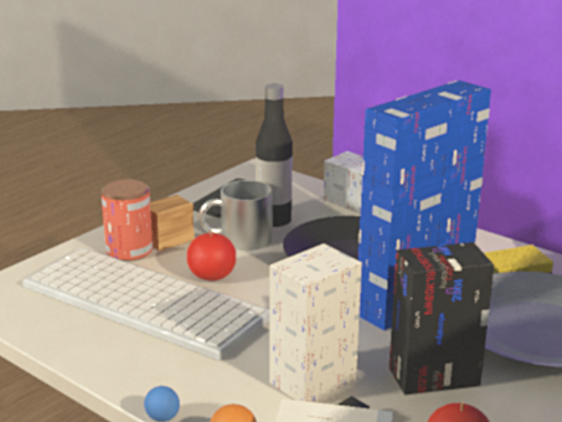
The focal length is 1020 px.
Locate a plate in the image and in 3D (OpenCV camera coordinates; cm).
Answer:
(560, 320), at (37.5, 14.9, 141.2)

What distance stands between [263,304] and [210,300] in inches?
3.09

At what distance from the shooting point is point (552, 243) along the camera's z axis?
1.917 m

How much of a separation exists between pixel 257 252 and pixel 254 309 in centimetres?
20.6

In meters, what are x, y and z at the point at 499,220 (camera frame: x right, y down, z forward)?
(0.410, 0.018, 1.973)

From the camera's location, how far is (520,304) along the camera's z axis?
145.0cm

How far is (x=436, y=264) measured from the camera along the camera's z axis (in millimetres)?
1199

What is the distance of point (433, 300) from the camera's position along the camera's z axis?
47.43 inches

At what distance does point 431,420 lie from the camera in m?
1.123

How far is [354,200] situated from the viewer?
68.05 inches

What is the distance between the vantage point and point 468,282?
120.5 centimetres

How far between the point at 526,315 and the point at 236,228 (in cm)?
45.1

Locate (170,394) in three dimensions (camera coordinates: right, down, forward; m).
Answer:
(-0.129, 0.215, 1.181)

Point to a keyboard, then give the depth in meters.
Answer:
(150, 302), 1.419 meters

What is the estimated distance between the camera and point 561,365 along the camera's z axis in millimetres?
1276

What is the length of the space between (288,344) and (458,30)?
2.921ft
